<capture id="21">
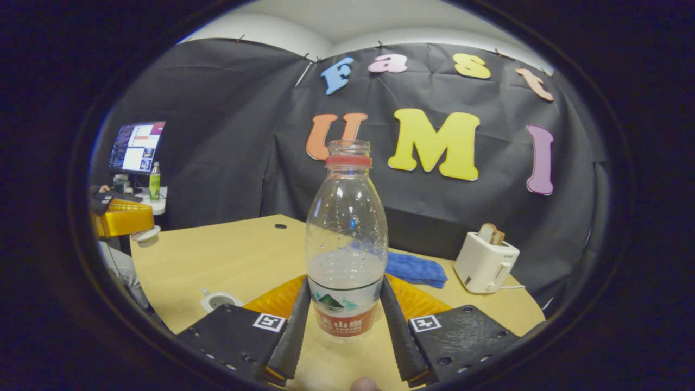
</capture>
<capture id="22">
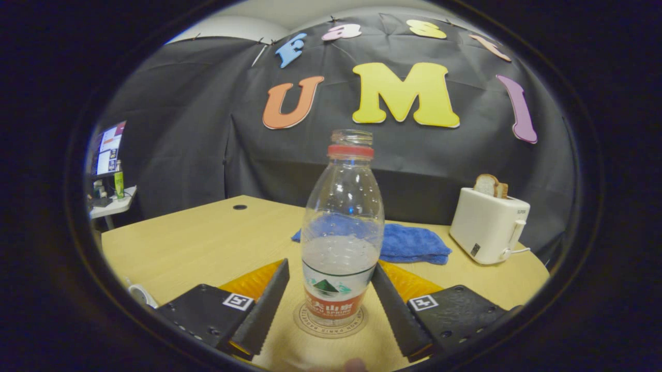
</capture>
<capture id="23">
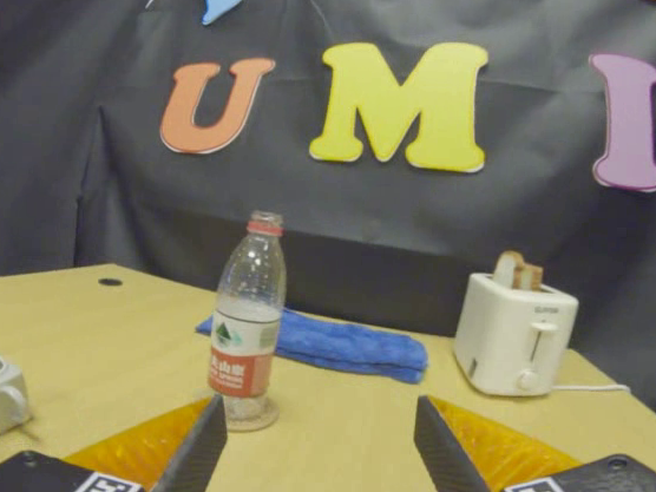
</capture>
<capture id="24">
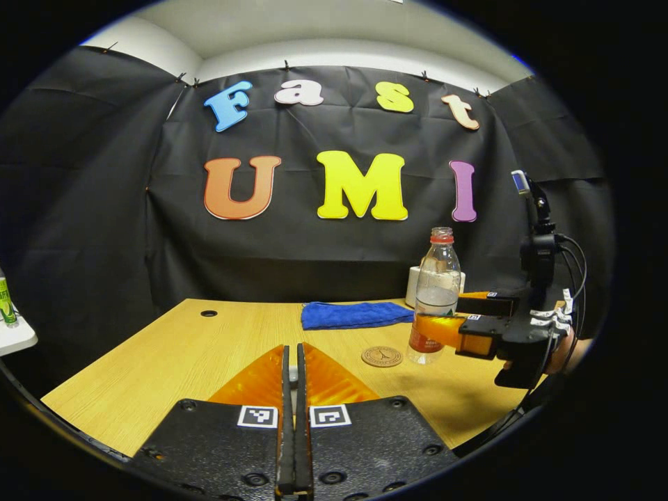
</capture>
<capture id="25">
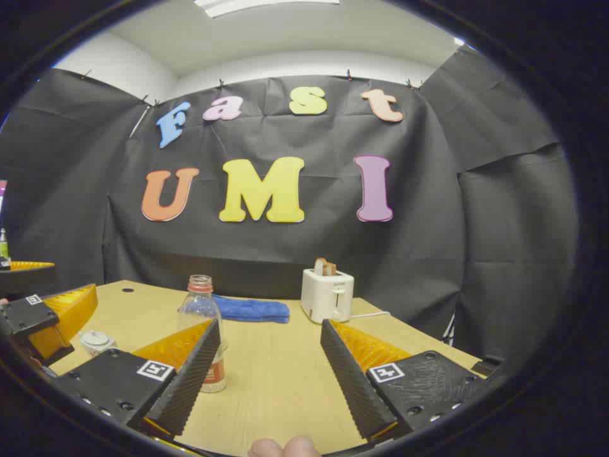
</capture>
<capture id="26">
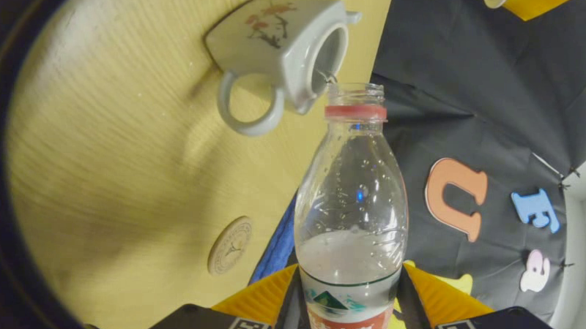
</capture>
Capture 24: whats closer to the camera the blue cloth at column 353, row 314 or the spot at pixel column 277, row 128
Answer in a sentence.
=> The nearer to the camera, of the blue cloth at column 353, row 314 and the spot at pixel column 277, row 128, is the blue cloth at column 353, row 314.
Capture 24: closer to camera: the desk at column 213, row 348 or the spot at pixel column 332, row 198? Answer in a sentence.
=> From the camera's viewpoint, the closer of the desk at column 213, row 348 and the spot at pixel column 332, row 198 is the desk at column 213, row 348.
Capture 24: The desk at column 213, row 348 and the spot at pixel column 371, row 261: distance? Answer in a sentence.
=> The desk at column 213, row 348 and the spot at pixel column 371, row 261 are 60.3 cm apart.
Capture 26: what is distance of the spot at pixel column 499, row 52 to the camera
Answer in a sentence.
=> The camera sees the spot at pixel column 499, row 52 at a depth of 59.0 cm.
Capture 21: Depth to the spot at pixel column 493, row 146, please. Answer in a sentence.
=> The spot at pixel column 493, row 146 appears at a camera distance of 45.0 cm.
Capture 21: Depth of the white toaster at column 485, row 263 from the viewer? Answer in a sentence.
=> The distance from the camera to the white toaster at column 485, row 263 is 32.1 cm.
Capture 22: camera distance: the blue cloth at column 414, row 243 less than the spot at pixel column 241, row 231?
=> Yes
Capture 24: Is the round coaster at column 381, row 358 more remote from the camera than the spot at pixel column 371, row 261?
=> No
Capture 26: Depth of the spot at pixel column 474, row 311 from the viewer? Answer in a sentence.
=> The camera sees the spot at pixel column 474, row 311 at a depth of 5.9 cm.
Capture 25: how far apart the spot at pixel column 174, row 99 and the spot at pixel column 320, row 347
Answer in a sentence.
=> A straight line from the spot at pixel column 174, row 99 to the spot at pixel column 320, row 347 would be 177.7 cm long.
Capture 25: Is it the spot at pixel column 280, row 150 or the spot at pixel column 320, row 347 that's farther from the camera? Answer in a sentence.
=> Comparing how far the spot at pixel column 280, row 150 and the spot at pixel column 320, row 347 are from the camera, the farther is the spot at pixel column 280, row 150.
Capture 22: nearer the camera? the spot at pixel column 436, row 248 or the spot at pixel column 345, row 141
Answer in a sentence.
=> Of the spot at pixel column 436, row 248 and the spot at pixel column 345, row 141, nearest the camera position is the spot at pixel column 345, row 141.
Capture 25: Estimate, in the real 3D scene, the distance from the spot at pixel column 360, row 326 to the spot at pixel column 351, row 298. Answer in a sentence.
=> The segment joining the spot at pixel column 360, row 326 and the spot at pixel column 351, row 298 has a length of 10.9 cm.
